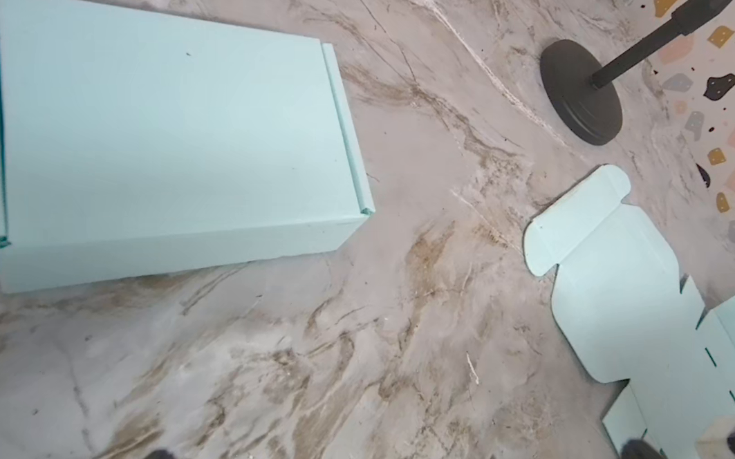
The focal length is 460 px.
<question>What's the camera's distance to point (423,391), in cm? Number only.</question>
<answer>27.3</answer>
<question>How far from the camera would you say point (371,160) is, in cm? Number only.</question>
<answer>31.0</answer>
<question>farther from camera: point (54,187) or point (370,77)?</question>
<answer>point (370,77)</answer>
<question>Let me know the depth of point (43,332). (in cm) Number only.</question>
<answer>19.7</answer>
